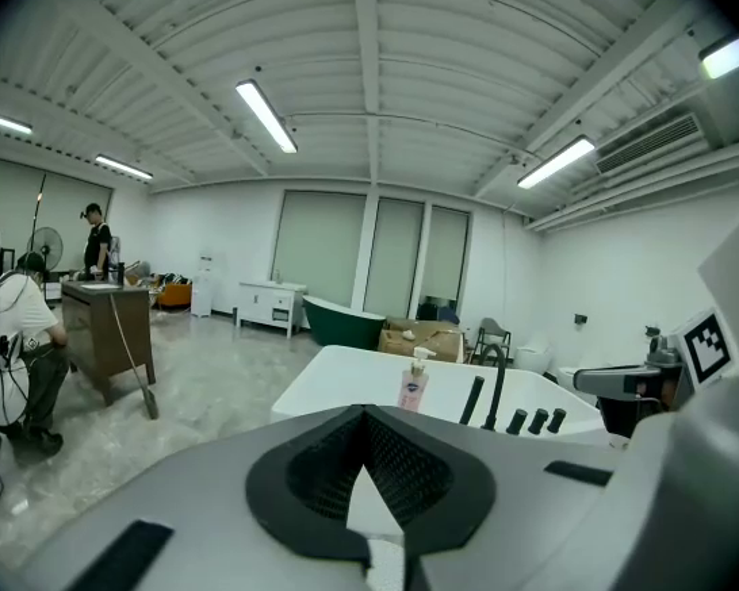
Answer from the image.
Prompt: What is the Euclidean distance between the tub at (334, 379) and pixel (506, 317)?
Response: About 3.70 m.

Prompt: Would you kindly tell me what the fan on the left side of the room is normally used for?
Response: Moving air to cool people

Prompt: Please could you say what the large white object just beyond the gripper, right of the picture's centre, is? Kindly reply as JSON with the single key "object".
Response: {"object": "bathtub"}

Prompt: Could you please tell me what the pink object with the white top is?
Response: A pump bottle

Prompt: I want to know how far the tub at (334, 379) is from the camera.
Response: About 0.81 m.

